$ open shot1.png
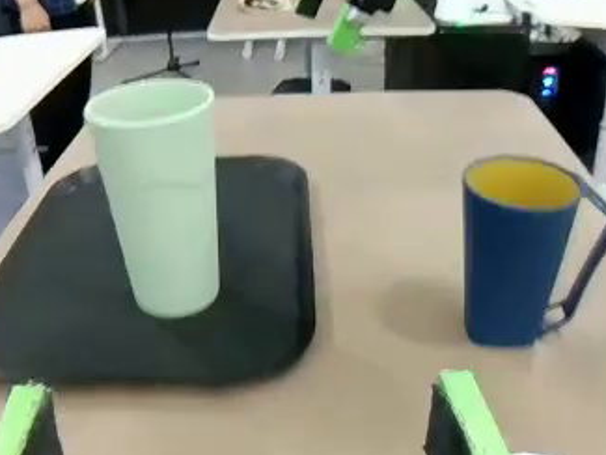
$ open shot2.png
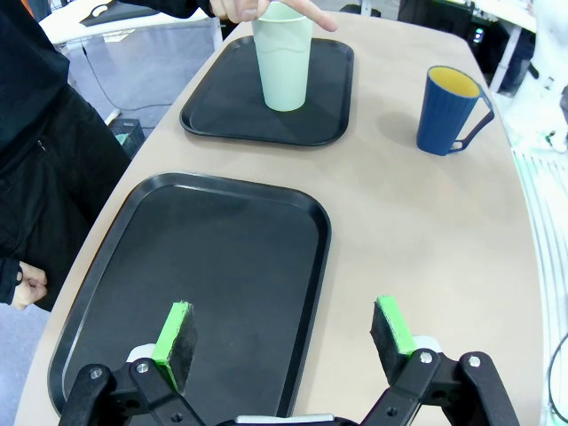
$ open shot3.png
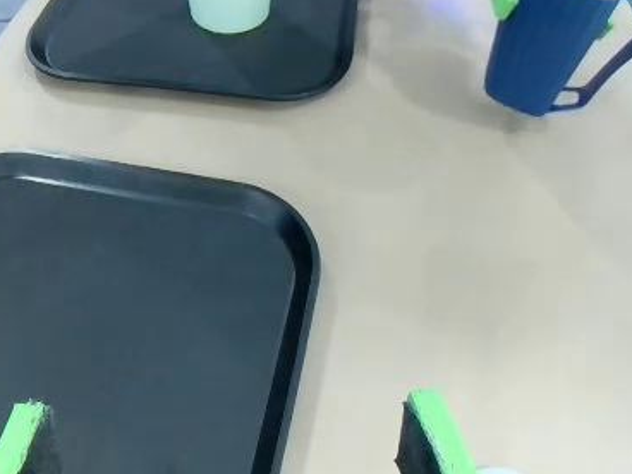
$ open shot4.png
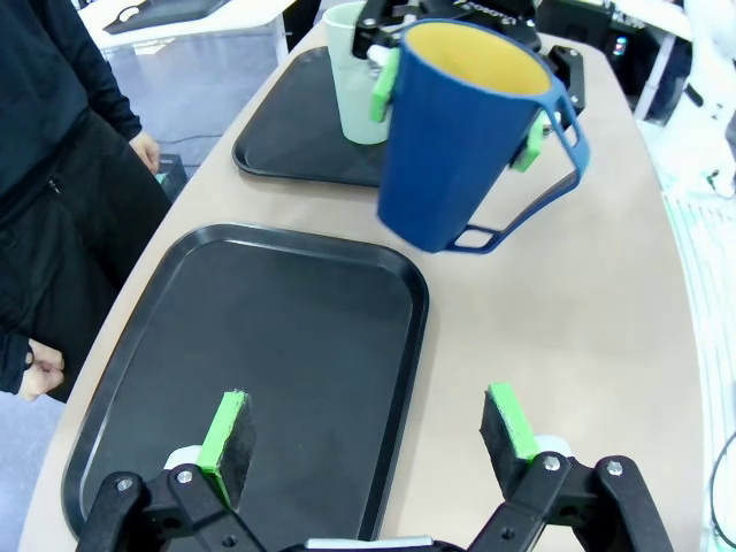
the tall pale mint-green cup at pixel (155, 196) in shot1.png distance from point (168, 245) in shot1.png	1.6 inches
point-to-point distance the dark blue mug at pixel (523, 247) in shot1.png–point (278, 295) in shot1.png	7.7 inches
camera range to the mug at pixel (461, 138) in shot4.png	6.8 inches
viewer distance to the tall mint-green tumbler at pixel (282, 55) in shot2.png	15.9 inches
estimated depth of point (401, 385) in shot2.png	3.2 inches
